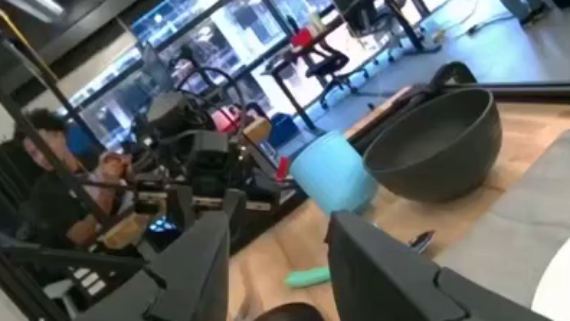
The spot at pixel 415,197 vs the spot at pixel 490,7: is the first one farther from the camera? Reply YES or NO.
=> NO
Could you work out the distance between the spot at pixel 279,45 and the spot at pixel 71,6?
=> Approximately 183cm.
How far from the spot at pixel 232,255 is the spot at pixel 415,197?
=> About 37cm.
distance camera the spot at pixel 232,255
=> Depth: 77cm.
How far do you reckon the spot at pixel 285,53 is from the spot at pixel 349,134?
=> Roughly 335cm in a straight line.
